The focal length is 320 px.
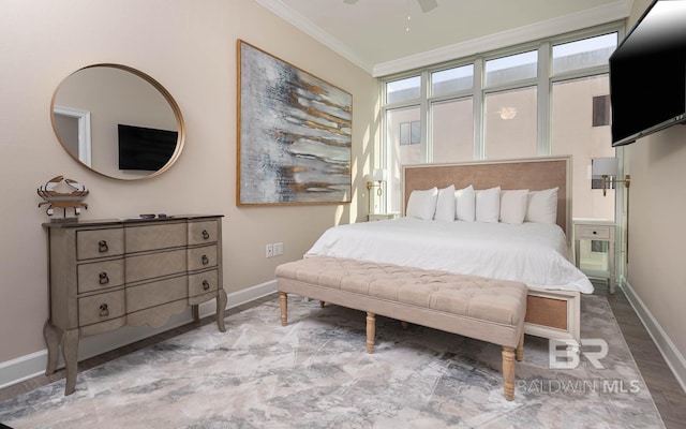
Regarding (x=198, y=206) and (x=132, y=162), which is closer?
(x=132, y=162)

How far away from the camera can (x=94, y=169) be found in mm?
1999

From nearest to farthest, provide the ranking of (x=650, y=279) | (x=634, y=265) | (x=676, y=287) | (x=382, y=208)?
(x=676, y=287)
(x=650, y=279)
(x=634, y=265)
(x=382, y=208)

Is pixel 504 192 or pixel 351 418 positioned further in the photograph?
pixel 504 192

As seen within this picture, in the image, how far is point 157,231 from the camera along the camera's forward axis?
1.96 m

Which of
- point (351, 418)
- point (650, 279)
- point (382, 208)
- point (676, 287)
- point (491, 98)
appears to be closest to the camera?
point (351, 418)

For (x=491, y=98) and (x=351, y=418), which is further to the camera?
(x=491, y=98)

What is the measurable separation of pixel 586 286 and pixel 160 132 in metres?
2.96

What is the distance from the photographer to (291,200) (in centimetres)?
348

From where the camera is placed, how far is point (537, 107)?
13.4 feet

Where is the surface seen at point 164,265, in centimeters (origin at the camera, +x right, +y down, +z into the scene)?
(-111, 32, 200)

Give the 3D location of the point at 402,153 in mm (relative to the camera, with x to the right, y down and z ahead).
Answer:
(961, -979, 5184)

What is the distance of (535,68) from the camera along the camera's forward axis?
4.11 meters

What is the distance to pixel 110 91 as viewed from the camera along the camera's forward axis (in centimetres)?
208

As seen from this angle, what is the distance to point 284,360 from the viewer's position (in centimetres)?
192

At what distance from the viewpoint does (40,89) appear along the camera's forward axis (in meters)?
1.78

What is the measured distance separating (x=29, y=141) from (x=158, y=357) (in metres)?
1.42

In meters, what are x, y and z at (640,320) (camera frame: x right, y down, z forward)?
(2.32, 0.82, 2.50)

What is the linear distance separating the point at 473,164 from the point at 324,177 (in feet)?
6.64

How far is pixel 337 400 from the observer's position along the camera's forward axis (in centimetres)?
154

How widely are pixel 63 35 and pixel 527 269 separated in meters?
3.08

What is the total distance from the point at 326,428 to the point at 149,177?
1.96 m

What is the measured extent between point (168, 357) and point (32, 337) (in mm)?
704
